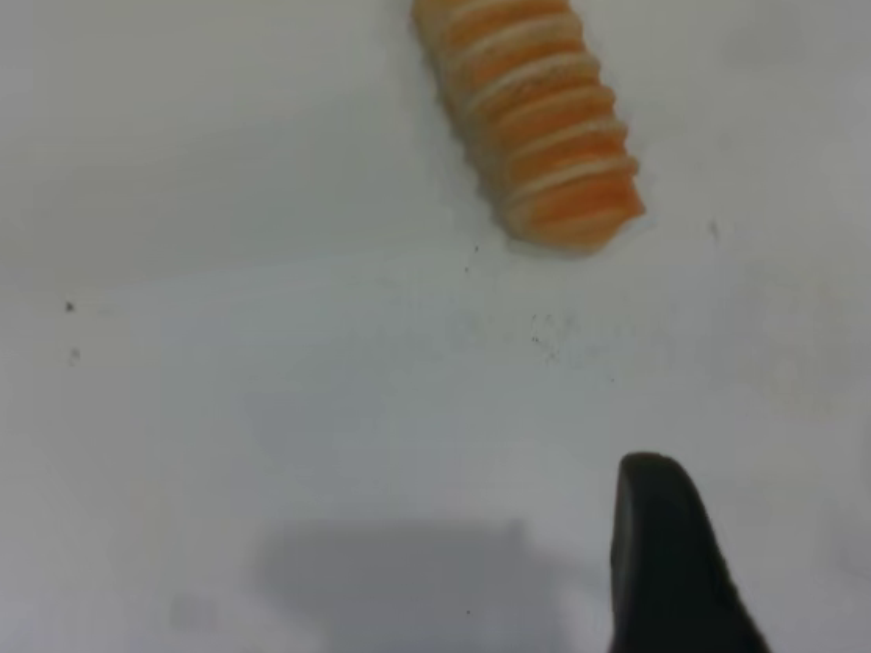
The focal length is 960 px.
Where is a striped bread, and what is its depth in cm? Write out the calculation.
Location: (502, 33)
Edges: (457, 122), (595, 59)
Size in pixels = sqrt((595 - 457)**2 + (122 - 59)**2) = 152 px
Physical size ~ 6.2 cm
Depth = focal length * physical size / size in pixels = 960 * 6.2 / 152 = 39.2 cm
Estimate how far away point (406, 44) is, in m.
0.432
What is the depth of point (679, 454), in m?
0.390
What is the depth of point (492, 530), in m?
0.379
